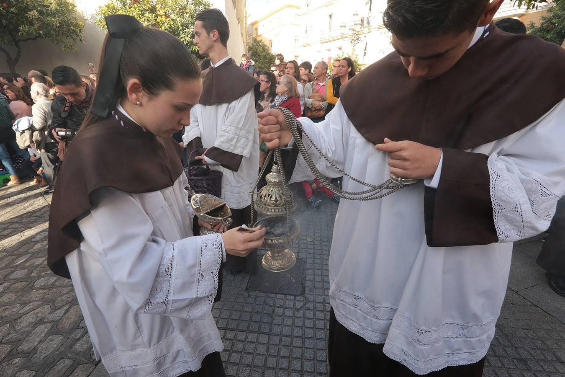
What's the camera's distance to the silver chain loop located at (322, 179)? about 93.9 cm
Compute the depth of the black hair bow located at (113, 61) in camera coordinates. about 80.4 cm
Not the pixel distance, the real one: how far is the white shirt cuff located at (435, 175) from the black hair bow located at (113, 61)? about 79.7 cm
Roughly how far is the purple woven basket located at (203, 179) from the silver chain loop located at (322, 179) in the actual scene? about 86.7 cm
